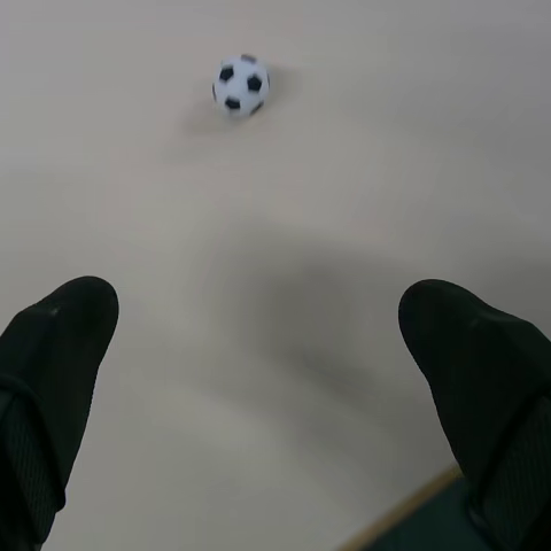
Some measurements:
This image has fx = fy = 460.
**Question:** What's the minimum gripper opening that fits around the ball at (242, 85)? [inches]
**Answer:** 1.0 in.

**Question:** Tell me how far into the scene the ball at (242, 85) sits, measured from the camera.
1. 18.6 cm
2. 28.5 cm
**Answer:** 1

